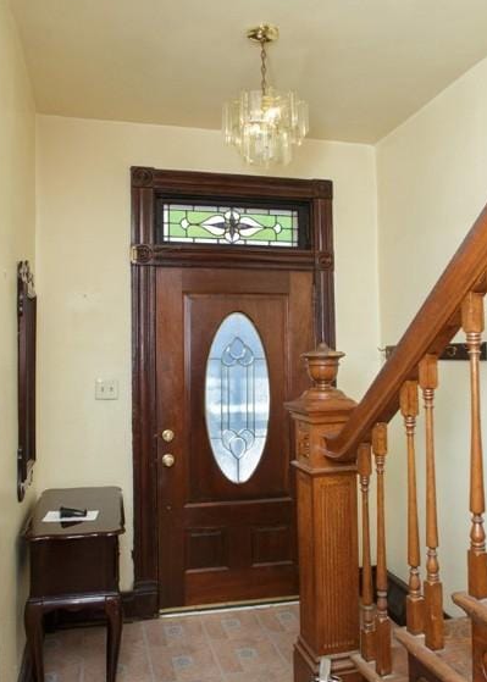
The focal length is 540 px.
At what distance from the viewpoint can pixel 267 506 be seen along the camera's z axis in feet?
10.7

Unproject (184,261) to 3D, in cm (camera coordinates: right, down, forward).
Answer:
(-35, -47, 328)

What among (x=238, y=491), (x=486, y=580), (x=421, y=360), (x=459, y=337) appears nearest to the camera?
(x=486, y=580)

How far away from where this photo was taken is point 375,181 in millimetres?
3682

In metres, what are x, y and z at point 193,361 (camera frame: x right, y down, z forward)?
(-0.30, 0.13, 3.24)

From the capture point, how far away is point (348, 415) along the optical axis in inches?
72.4

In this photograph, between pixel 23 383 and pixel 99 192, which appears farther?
pixel 99 192

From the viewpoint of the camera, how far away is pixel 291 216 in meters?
3.58

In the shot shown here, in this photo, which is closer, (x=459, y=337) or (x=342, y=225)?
(x=459, y=337)

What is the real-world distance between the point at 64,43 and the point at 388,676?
2789 mm

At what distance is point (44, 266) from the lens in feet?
10.2

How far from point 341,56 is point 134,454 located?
2300 millimetres

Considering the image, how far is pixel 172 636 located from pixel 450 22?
3.22m

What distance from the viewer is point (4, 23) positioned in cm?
213

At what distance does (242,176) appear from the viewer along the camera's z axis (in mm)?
3418

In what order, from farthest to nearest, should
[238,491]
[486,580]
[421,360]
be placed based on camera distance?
1. [238,491]
2. [421,360]
3. [486,580]

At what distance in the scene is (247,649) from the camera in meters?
2.65

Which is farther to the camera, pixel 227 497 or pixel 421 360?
pixel 227 497

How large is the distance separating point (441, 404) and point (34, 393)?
2.12 m

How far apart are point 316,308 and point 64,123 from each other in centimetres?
184

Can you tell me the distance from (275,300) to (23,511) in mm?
1883

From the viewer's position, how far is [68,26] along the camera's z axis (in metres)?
2.39

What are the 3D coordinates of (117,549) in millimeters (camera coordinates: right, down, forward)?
(-554, 919, 2288)
